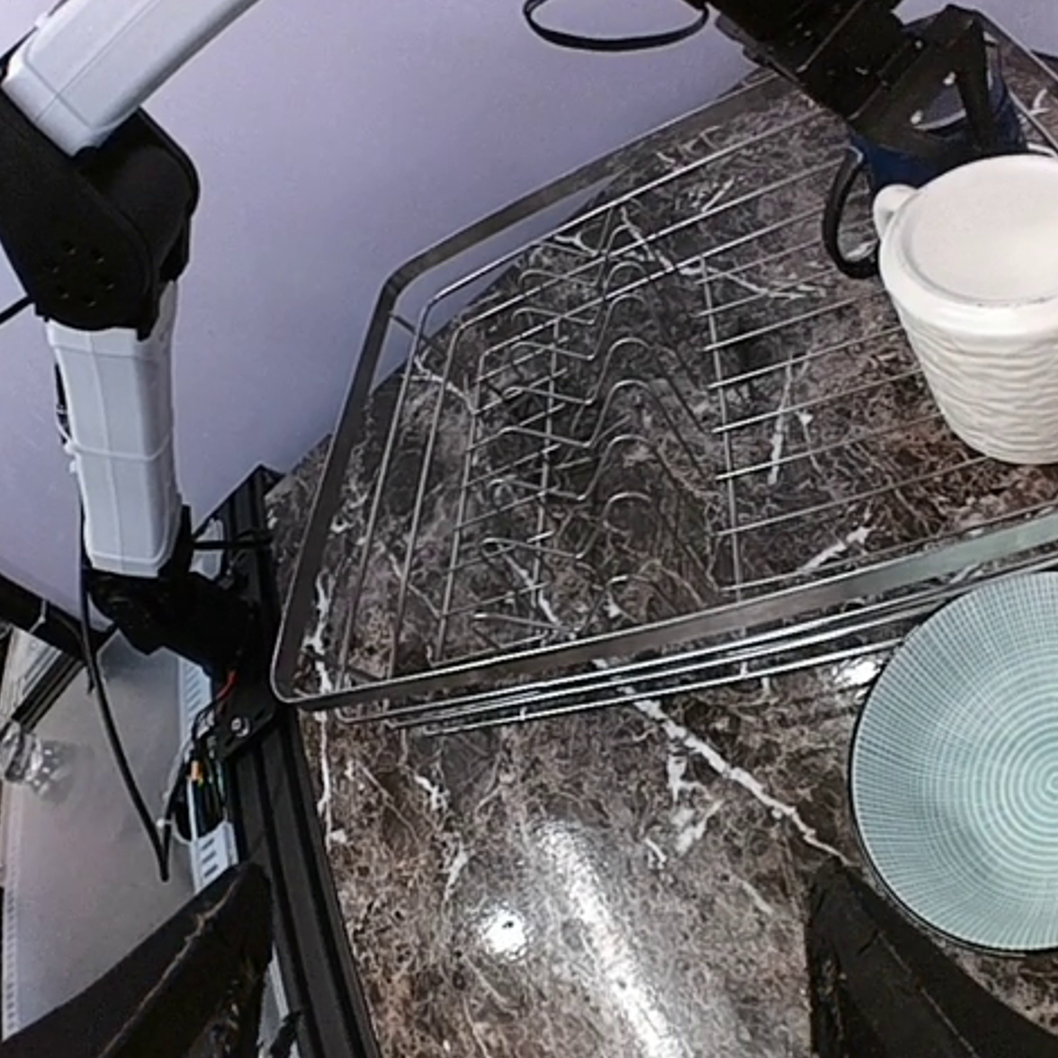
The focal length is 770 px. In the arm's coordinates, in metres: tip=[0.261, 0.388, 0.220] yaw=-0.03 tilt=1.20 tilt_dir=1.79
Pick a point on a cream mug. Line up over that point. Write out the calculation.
Cream mug: at (1011, 262)
Where the gripper would land: (857, 971)
Error right in the image ≈ 0.130 m
Error up in the image ≈ 0.185 m
Image right, in the arm's axes = (cos(yaw), sin(yaw)) = (cos(-0.03), sin(-0.03)) = (1.000, -0.030)
Image up, in the arm's axes = (-sin(yaw), cos(yaw)) = (0.030, 1.000)
Move = error right × image right + error up × image up = 0.130 × (1.000, -0.030) + 0.185 × (0.030, 1.000) = (0.136, 0.181) m
Target = tip + move = (0.261, 0.388) + (0.136, 0.181) = (0.397, 0.569) m
Distance to move = √(0.136² + 0.181²) = 0.226 m
Lined up to begin with (within 0.02 m)? 0.226 ≥ 0.02, so no
